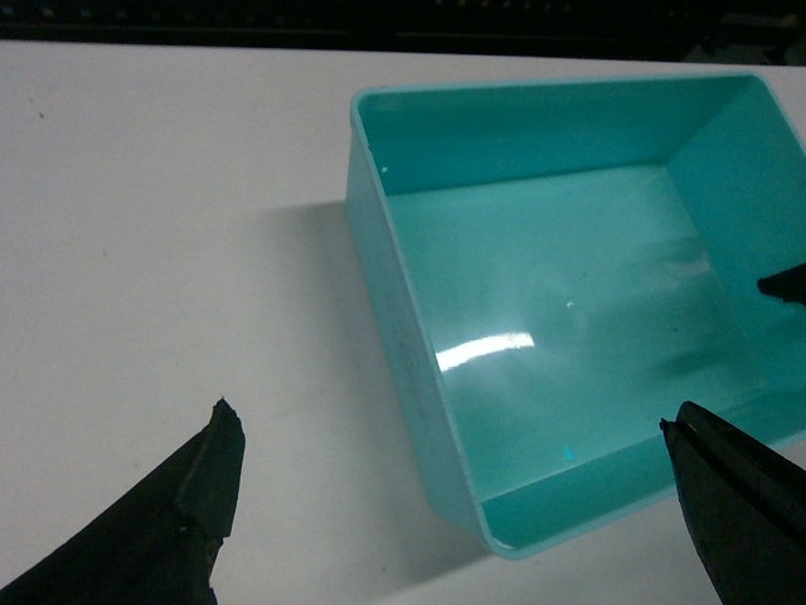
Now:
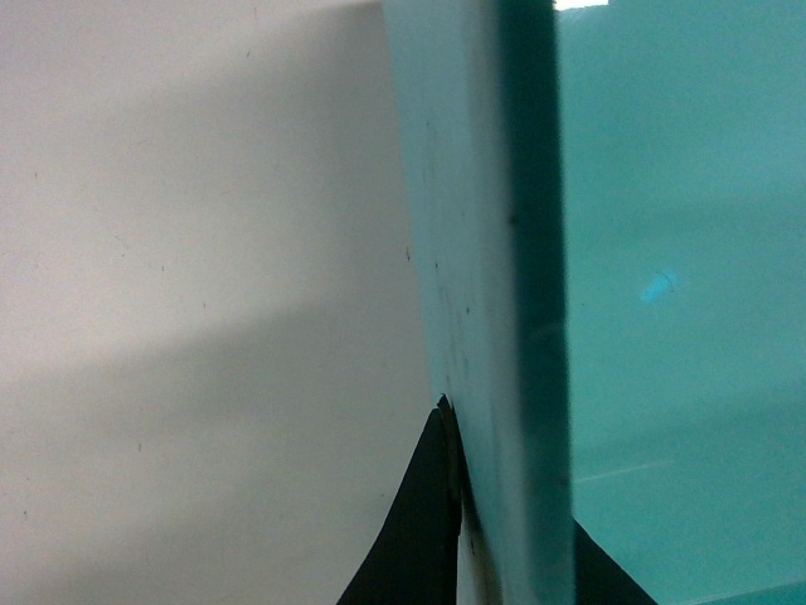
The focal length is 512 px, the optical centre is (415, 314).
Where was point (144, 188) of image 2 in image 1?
[258, 227]
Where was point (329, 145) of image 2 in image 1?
[339, 218]
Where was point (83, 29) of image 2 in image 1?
[244, 166]
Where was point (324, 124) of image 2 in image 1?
[337, 210]
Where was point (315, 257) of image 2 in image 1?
[330, 262]
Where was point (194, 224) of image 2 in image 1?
[278, 243]
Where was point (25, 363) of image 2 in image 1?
[192, 297]
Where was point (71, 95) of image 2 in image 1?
[234, 188]
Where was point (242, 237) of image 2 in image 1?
[299, 251]
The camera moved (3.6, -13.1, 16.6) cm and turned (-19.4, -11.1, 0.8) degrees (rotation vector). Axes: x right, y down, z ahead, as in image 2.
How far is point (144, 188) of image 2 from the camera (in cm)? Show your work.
In image 1: (258, 227)
Lens distortion: small
Without the rotation = (258, 227) rotated by (19.4, 11.1, -0.8) degrees = (348, 39)
Shift in x = 348 - 144 = 204 px
Pixels from centre = 348 - 415 = -67 px
Depth = (focal length * move right - pixels from centre * move ahead) / shift = (512 * 3.6 - (-67) * 16.6) / 204 = (1843.2 - (-1112.2)) / 204 = 2955.4 / 204 = 14.5 cm
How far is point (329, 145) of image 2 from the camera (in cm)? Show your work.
In image 1: (339, 218)
Lens distortion: small
Without the rotation = (339, 218) rotated by (19.4, 11.1, -0.8) degrees = (434, 21)
Shift in y = 21 - 145 = -124 px
Pixels from centre = 21 - 314 = -293 px
Depth = (focal length * move down - pixels from centre * move ahead) / shift = (512 * (-13.1) - (-293) * 16.6) / (-124) = (-6707.2 - (-4863.8)) / (-124) = -1843.4 / (-124) = 14.9 cm
